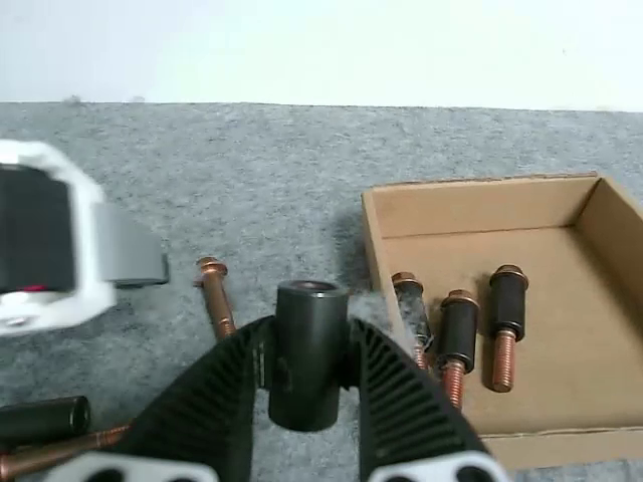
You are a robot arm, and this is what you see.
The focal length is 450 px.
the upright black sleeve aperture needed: 1.9 cm
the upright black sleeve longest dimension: 3.9 cm
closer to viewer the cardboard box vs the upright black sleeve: the upright black sleeve
